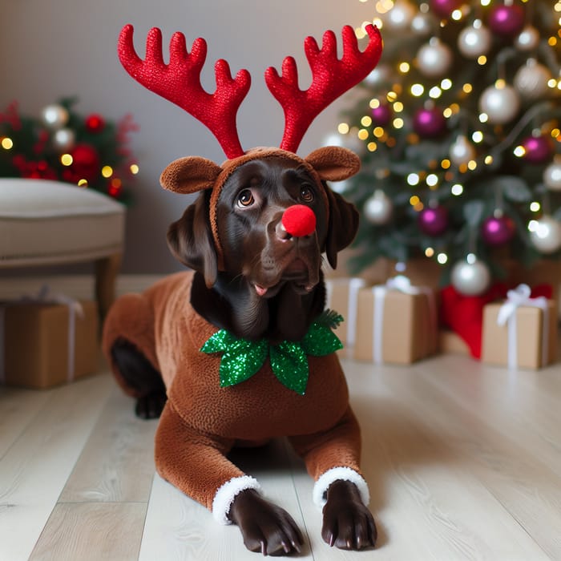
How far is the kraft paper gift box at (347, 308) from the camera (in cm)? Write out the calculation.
Edge pixels: (346, 277), (346, 356)
Real size: about 30.7 cm
Apparent size = 356 - 277 = 79 px
Focal length: about 700 px
Distance from the camera = focal length * real size / apparent size = 700 * 30.7 / 79 = 272.0 cm
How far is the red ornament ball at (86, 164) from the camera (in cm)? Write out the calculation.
Edge pixels: (85, 143), (85, 179)
Real size: about 15.4 cm
Apparent size = 179 - 143 = 36 px
Distance from the camera = focal length * real size / apparent size = 700 * 15.4 / 36 = 299.4 cm
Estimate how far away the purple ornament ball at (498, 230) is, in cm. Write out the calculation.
Edge pixels: (481, 230), (514, 230)
Real size: about 12.3 cm
Apparent size = 514 - 481 = 33 px
Distance from the camera = focal length * real size / apparent size = 700 * 12.3 / 33 = 260.9 cm
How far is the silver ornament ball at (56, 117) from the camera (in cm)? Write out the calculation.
Edge pixels: (41, 116), (68, 116)
Real size: about 11.9 cm
Apparent size = 68 - 41 = 27 px
Distance from the camera = focal length * real size / apparent size = 700 * 11.9 / 27 = 308.5 cm
